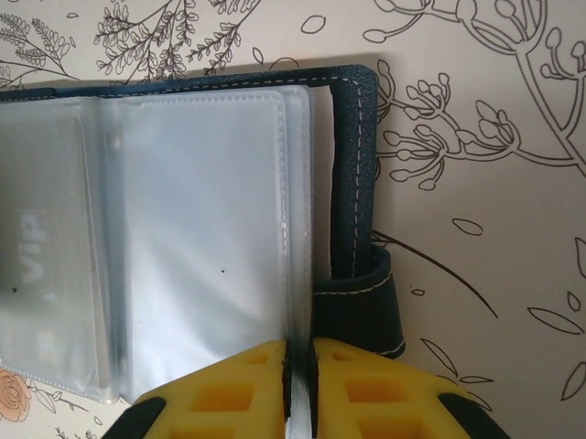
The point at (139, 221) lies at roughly 10.4 centimeters from the camera.
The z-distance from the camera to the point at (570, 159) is 7.4 centimeters.
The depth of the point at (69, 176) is 10.8 centimeters.
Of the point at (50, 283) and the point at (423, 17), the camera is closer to the point at (423, 17).
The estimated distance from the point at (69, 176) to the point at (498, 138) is 11.8 centimeters.
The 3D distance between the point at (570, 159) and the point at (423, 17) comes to 4.4 centimeters.
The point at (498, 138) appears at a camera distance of 7.8 centimeters.
